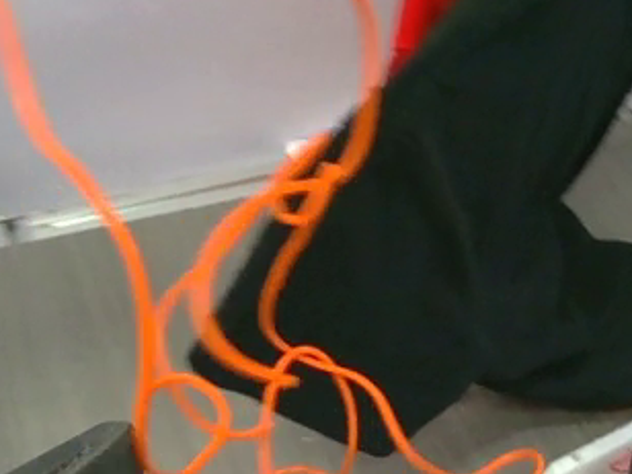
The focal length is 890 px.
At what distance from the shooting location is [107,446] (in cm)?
13.4

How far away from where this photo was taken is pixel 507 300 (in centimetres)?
60.0

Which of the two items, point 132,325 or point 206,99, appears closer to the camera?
point 132,325

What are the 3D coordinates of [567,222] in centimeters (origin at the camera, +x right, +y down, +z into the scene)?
(22.1, -1.2, 76.8)

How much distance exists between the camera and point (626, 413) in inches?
25.88

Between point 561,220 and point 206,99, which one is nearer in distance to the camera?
point 561,220

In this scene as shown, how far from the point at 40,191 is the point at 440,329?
49.8 centimetres

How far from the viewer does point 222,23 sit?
821mm

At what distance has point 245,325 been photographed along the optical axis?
477mm

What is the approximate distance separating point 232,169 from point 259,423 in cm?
34.5

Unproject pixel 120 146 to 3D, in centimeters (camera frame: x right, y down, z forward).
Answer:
(-18.2, -8.2, 86.8)

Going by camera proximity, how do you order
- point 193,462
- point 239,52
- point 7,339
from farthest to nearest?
1. point 239,52
2. point 7,339
3. point 193,462

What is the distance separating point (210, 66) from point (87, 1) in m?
0.125

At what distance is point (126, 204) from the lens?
0.848 metres

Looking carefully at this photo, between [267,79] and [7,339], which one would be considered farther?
[267,79]

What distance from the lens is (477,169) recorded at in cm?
49.0

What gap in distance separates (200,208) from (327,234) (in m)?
0.399

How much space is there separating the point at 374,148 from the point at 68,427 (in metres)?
0.355

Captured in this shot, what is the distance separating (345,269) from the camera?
45.8cm

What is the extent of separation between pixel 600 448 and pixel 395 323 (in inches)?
6.85

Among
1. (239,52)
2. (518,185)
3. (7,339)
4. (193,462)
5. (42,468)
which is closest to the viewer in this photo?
(42,468)

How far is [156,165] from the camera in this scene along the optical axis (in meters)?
0.893

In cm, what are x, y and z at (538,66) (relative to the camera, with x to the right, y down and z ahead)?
(12.0, -9.1, 47.9)
